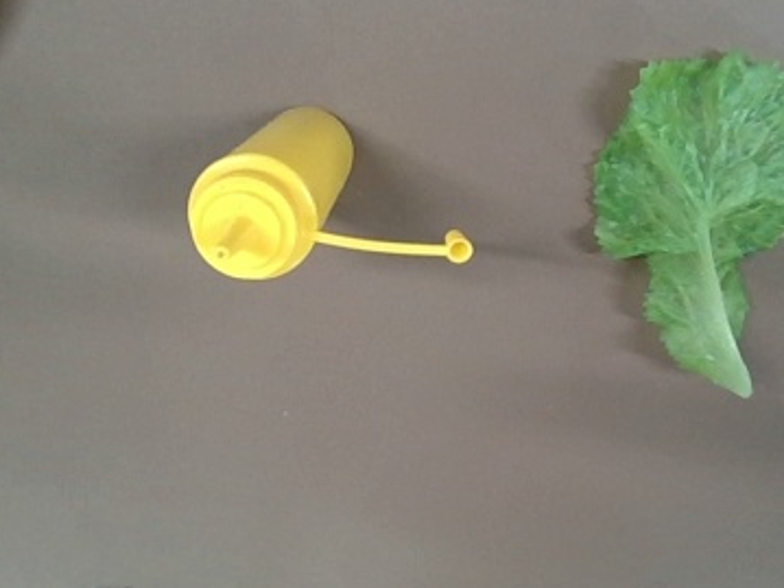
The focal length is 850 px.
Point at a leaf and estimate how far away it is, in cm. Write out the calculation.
Location: (719, 156)
Edges: (657, 322), (752, 61)
Apparent size = √((752 − 657)² + (322 − 61)²) = 278 px
True size ≈ 13.8 cm
Depth = focal length × true size / apparent size = 850 × 13.8 / 278 = 42.2 cm
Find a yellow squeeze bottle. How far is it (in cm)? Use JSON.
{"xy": [263, 200], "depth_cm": 29.7}
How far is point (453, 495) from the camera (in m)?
0.51
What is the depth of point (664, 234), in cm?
42.9
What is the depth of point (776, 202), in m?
0.42
